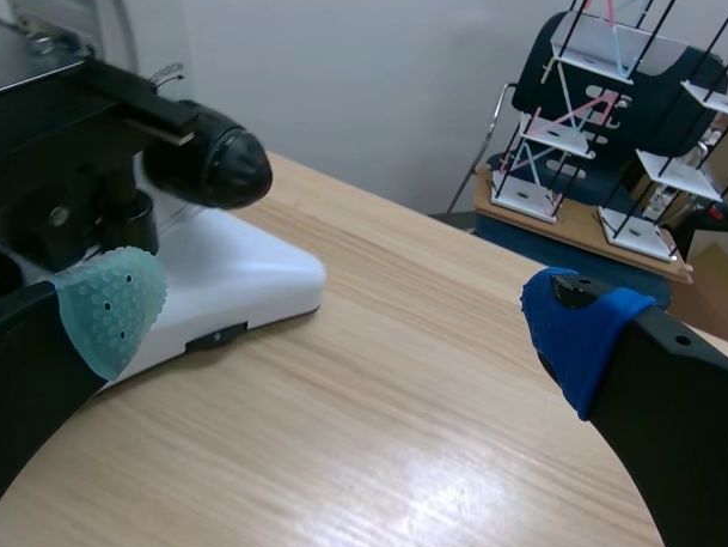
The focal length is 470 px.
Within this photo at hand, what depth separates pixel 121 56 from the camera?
22.5 cm

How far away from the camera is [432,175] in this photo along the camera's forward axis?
1.48 meters

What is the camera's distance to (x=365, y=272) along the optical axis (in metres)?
0.42

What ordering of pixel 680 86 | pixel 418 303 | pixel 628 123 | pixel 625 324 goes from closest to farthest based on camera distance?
pixel 625 324 → pixel 418 303 → pixel 680 86 → pixel 628 123

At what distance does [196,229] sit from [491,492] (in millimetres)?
263

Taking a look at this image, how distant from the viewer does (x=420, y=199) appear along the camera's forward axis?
5.055 ft

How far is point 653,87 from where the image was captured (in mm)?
1041

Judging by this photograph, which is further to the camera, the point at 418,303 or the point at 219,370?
the point at 418,303

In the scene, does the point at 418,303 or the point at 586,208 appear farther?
the point at 586,208

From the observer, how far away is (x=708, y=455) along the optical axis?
67mm

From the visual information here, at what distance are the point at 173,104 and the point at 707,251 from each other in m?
1.74

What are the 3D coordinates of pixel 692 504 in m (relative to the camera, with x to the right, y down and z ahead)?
(0.051, 0.036, 0.070)

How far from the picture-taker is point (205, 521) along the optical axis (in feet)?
0.83

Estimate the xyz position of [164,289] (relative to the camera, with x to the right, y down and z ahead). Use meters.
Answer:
(-0.050, 0.004, 0.118)

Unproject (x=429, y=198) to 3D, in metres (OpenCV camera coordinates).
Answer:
(0.219, -0.250, 1.550)

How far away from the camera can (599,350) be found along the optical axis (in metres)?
0.09

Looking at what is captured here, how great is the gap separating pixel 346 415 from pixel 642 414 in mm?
253

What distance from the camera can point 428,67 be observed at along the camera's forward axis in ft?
3.99

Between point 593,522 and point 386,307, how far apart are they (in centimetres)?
21.0

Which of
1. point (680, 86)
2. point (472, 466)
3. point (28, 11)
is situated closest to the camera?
point (28, 11)

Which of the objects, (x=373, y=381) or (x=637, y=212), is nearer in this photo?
(x=373, y=381)

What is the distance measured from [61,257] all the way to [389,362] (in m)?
0.22

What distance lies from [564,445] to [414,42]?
1.08 metres
